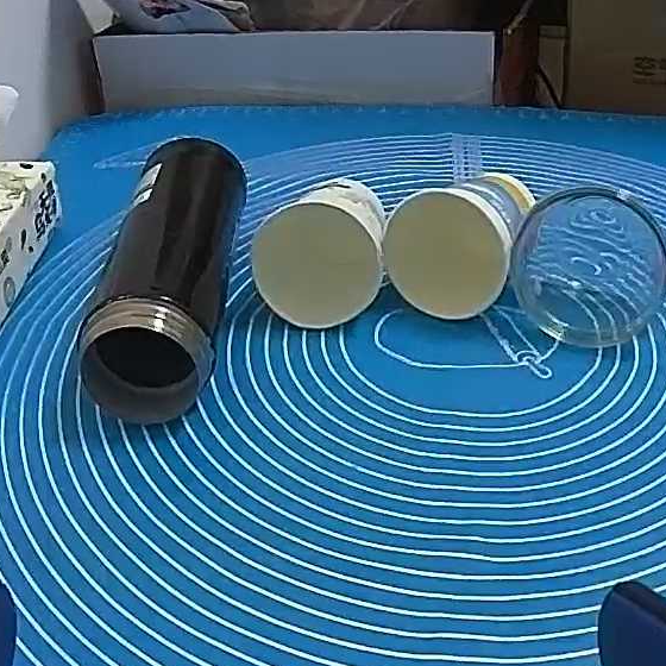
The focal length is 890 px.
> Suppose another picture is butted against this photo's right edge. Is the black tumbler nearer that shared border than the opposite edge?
No.
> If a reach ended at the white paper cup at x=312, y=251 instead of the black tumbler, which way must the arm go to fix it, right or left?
Left.
